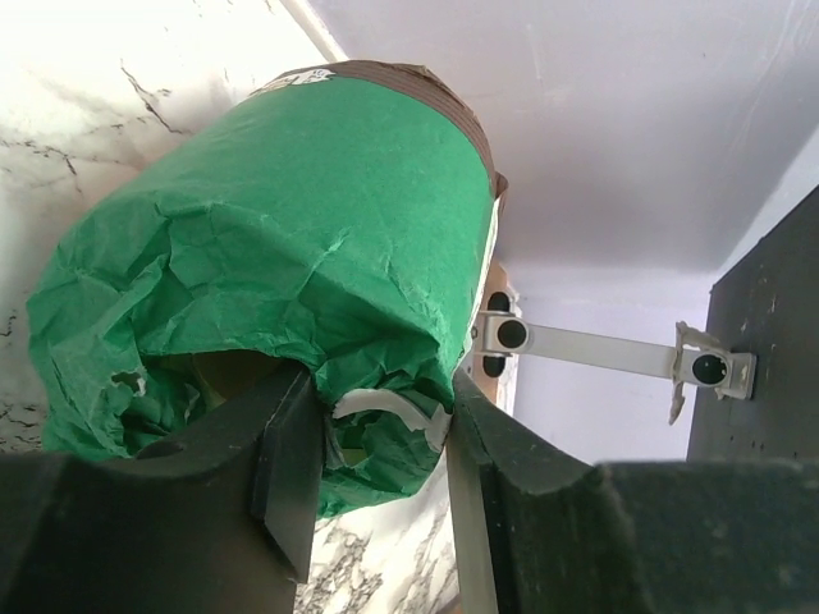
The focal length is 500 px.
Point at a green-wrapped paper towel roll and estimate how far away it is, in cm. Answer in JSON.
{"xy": [282, 230], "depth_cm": 10.4}
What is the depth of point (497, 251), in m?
0.675
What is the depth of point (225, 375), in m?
0.126
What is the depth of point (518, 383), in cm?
96.0
